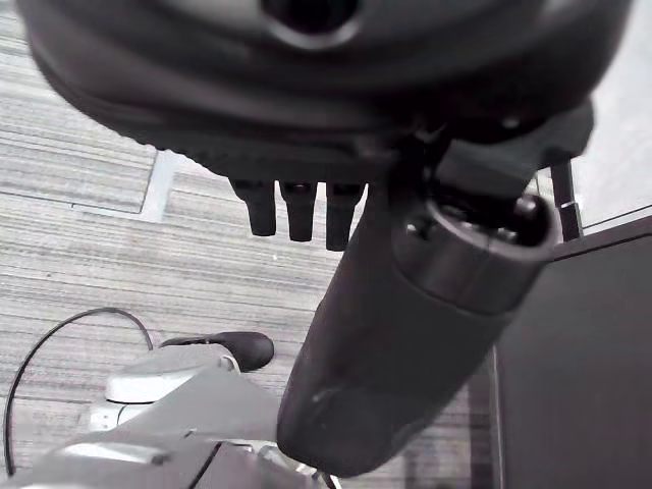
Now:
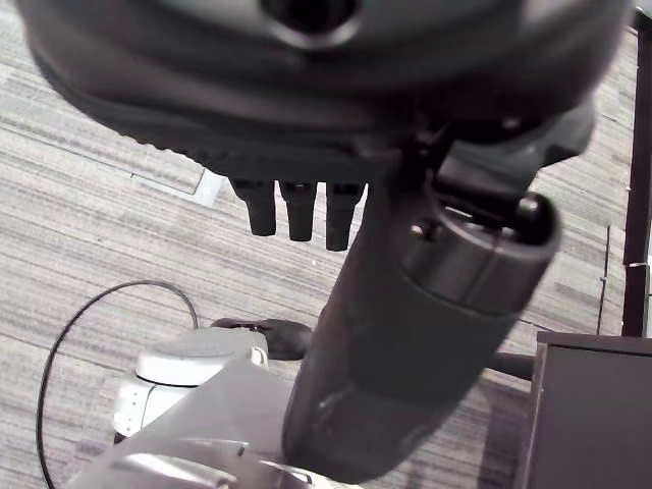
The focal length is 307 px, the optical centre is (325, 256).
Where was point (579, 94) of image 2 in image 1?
on the gripper
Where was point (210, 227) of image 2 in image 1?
moved
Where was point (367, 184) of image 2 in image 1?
on the gripper
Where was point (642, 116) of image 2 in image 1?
out of view
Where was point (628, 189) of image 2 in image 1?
out of view
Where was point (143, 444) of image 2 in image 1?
hidden
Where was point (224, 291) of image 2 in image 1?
moved
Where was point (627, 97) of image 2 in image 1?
out of view
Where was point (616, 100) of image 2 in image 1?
out of view
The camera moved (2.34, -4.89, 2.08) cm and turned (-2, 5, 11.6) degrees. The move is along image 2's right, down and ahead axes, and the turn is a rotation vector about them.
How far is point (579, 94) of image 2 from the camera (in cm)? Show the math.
Same point in image 1: it moves with the camera, so can't triangulate
Depth ≈ 5.4 cm
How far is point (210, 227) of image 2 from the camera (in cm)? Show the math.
Same point in image 1: it moved, so can't triangulate
Depth ≈ 6.1 cm
